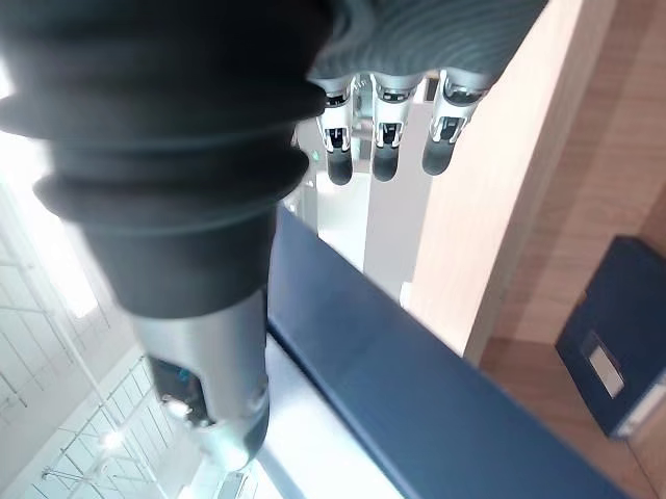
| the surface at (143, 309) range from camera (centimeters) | 7 |
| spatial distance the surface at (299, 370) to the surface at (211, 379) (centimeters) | 4 |
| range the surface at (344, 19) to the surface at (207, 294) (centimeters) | 6 |
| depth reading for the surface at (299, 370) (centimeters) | 11 |
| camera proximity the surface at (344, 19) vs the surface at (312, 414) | surface at (344, 19) |
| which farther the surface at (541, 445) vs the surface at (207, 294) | surface at (541, 445) |
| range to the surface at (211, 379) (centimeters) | 8 |
